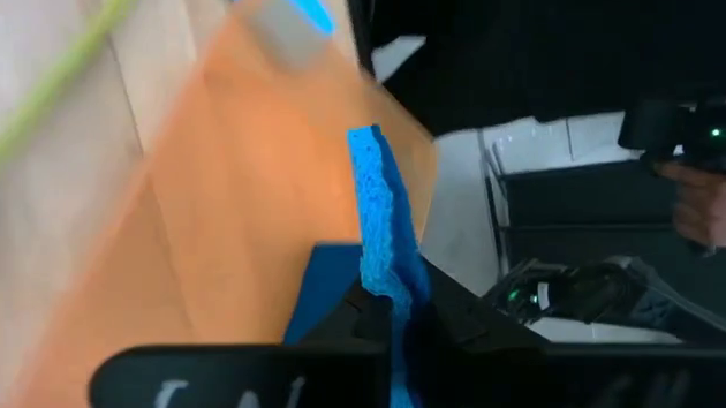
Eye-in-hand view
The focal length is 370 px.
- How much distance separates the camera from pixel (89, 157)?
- 198 millimetres
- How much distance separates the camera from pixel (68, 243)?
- 188 millimetres
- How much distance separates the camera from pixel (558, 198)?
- 2017 millimetres
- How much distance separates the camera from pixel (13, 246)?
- 174 millimetres
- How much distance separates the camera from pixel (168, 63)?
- 229 millimetres
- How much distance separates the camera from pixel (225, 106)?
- 252 millimetres
